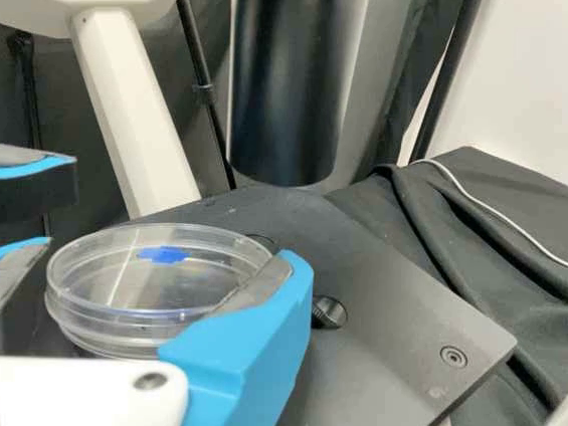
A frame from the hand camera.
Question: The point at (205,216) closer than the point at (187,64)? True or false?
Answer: true

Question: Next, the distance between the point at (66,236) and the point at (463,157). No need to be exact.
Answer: 813 millimetres

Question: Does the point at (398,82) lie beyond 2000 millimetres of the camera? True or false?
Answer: false

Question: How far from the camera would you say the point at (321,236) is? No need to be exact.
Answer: 267 millimetres

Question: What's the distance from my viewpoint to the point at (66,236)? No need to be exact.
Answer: 938 millimetres

